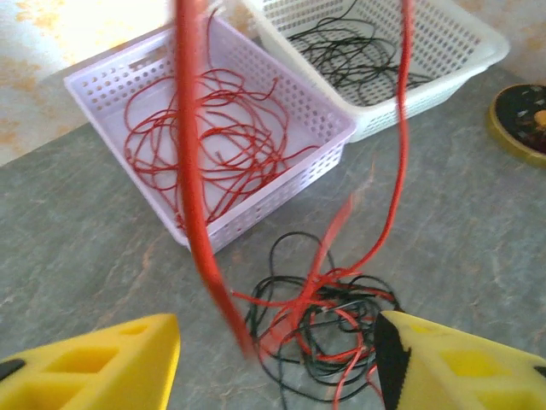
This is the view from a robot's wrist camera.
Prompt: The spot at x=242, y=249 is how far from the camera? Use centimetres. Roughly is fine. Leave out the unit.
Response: 42

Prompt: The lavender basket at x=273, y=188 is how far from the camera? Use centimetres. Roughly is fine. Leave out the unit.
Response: 37

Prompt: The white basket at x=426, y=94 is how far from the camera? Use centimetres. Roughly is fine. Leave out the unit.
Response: 40

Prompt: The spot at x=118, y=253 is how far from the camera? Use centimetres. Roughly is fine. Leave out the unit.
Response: 42

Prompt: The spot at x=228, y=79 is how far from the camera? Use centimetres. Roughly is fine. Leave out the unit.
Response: 57

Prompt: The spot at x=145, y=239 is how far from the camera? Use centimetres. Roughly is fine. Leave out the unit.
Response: 43

